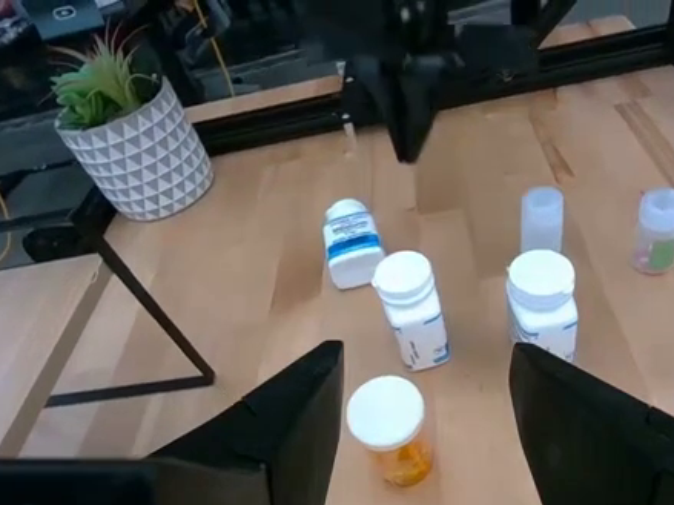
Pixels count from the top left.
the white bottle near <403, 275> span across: 3.6 cm
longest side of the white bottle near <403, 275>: 9.0 cm
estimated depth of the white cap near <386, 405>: 28.8 cm
